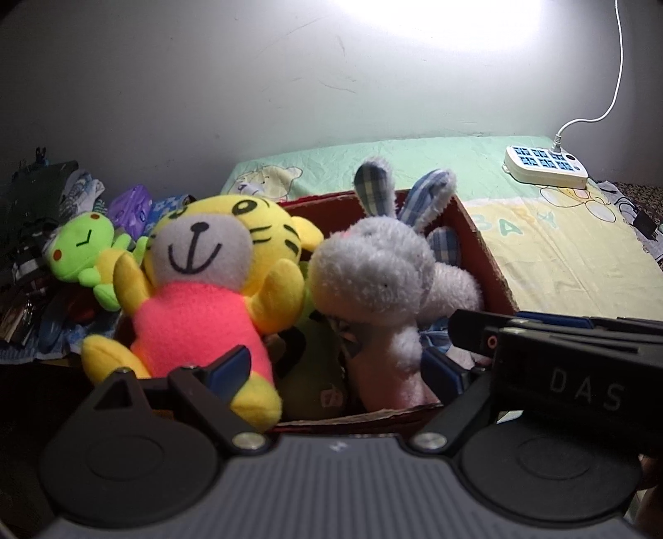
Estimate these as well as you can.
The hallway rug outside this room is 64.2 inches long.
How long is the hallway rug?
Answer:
64.2 inches
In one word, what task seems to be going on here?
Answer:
Packing
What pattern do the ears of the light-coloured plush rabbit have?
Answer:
The rabbit's ears have a blue and white checked pattern.
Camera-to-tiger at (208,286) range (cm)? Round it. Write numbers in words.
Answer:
Eighteen centimetres
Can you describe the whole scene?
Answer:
A dark gripper marked DAS is in front of a reddish-brown box holding plush toys, including a yellow one with a pink body and a pale rabbit. A green plush toy and assorted clutter are on the left. Behind the box are a pale green and yellow cloth, a white power strip with a cord, and a plain grey wall.
